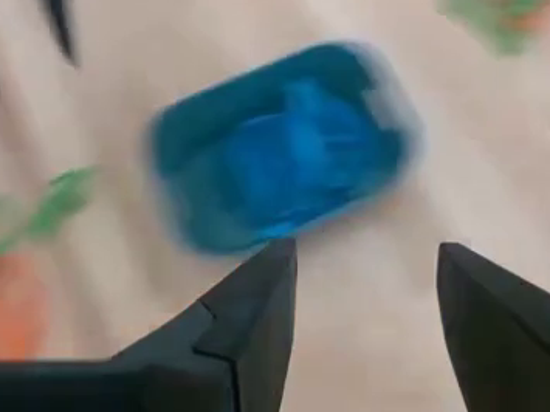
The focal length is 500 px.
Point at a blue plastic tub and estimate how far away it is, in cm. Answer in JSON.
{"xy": [195, 129], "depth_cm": 33.7}
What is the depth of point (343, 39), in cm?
39.7
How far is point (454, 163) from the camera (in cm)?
36.1
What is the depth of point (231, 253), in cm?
32.7
